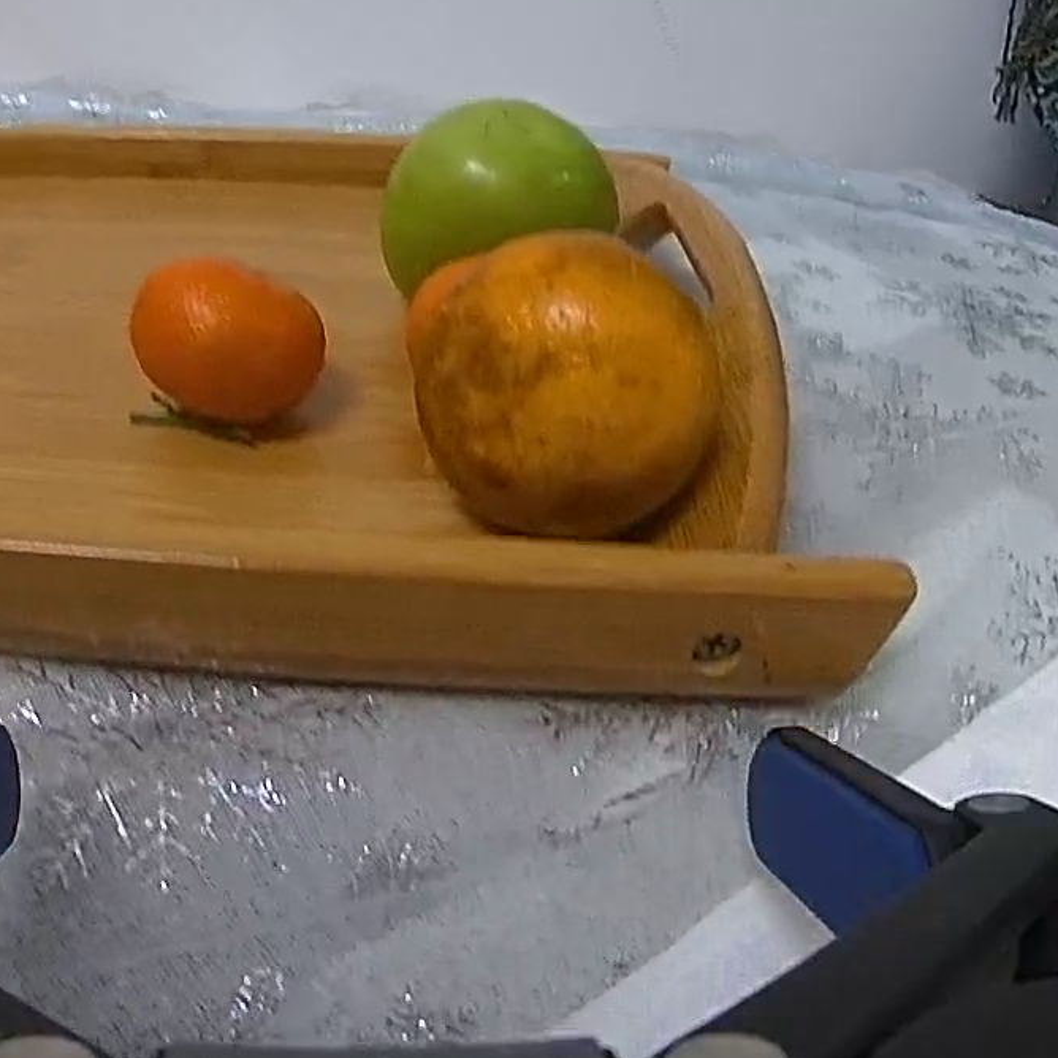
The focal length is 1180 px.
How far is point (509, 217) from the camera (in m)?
0.264
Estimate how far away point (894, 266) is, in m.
0.409
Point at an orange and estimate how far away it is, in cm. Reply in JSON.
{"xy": [563, 380], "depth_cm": 18.5}
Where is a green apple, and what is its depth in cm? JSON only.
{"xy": [493, 173], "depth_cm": 26.5}
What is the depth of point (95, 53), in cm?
69.7
